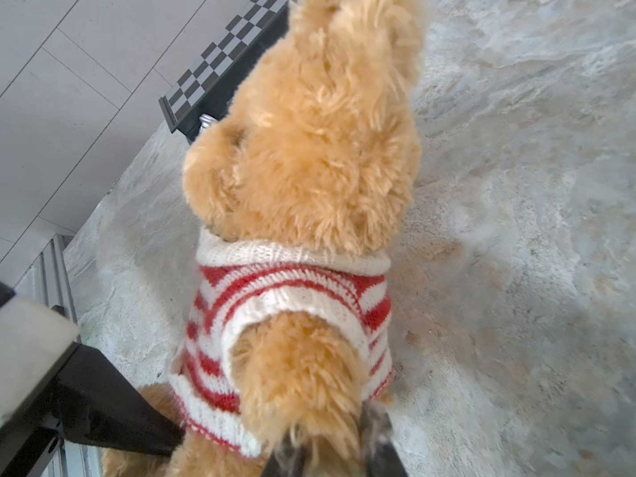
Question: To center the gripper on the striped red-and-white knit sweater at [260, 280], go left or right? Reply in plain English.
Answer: Left!

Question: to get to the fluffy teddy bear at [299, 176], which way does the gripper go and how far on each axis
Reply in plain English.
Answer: 0.8 centimetres to the left, 6.2 centimetres up and 4.2 centimetres forward to reach the fluffy teddy bear at [299, 176].

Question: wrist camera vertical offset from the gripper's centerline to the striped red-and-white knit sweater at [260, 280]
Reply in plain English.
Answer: That's 3.3 centimetres up, gripper frame.

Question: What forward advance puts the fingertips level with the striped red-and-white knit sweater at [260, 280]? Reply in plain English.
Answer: 2.5 centimetres or so.

